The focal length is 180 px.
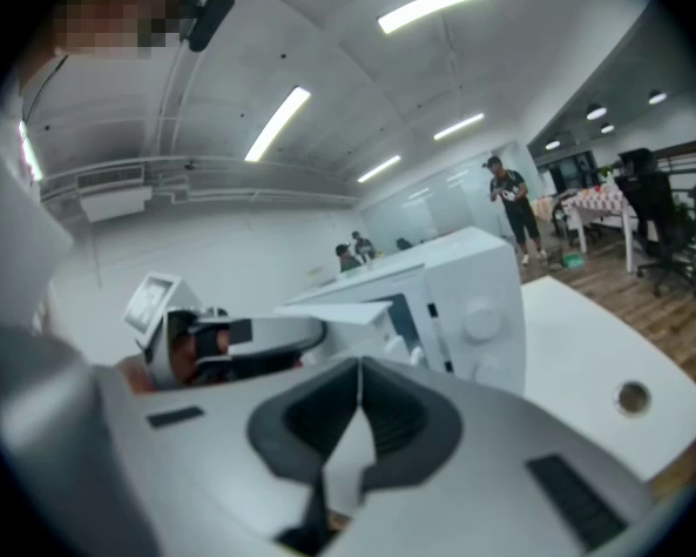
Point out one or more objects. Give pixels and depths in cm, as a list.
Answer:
- microwave (485, 306): 16.0 cm

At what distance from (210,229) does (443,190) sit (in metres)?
5.49

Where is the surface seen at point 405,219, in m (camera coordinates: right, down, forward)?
(1.739, -1.802, 5.032)

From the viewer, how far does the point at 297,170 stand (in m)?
4.00

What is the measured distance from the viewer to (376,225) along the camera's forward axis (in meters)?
5.63

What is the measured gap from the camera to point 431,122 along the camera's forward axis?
337.8 centimetres

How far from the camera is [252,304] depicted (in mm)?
2906

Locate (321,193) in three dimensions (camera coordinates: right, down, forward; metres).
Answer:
(-0.695, -2.138, 4.165)

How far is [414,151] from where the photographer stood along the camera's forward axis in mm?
4206

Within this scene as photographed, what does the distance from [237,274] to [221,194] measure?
4.494 ft

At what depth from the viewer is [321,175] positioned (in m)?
4.63

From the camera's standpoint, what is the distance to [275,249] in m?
3.47

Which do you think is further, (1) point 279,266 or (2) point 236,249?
(1) point 279,266

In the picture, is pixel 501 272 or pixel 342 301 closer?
pixel 501 272

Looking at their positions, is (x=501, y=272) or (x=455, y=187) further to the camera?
(x=455, y=187)

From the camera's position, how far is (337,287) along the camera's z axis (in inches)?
12.50

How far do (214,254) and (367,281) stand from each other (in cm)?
329.3

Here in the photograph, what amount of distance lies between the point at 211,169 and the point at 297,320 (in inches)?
136.01
